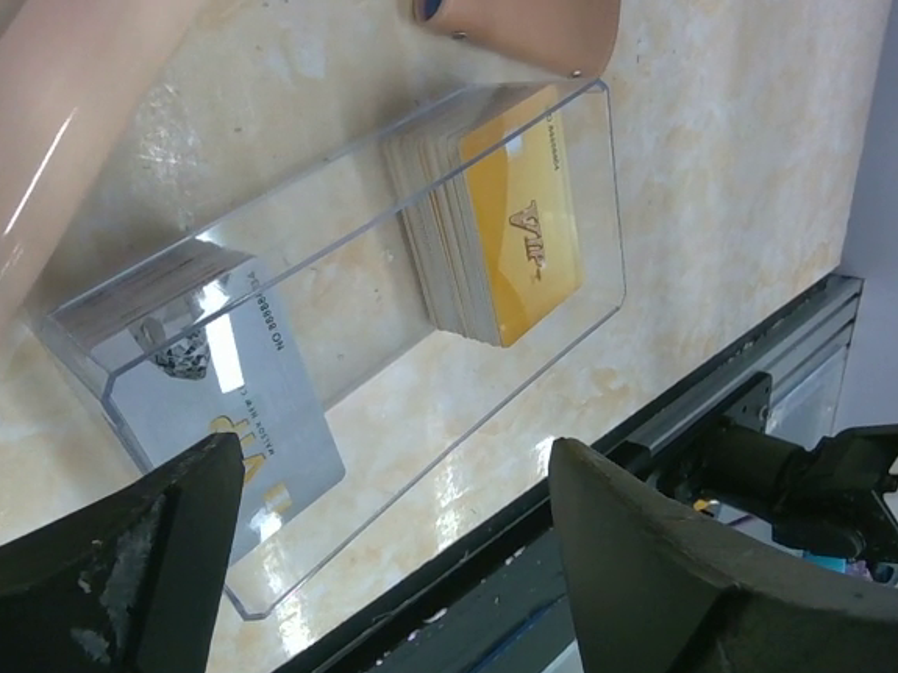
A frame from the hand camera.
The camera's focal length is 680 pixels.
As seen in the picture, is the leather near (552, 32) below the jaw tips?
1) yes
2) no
2
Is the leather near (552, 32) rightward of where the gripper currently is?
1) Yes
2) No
1
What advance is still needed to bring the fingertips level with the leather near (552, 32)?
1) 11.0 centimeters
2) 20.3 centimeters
2
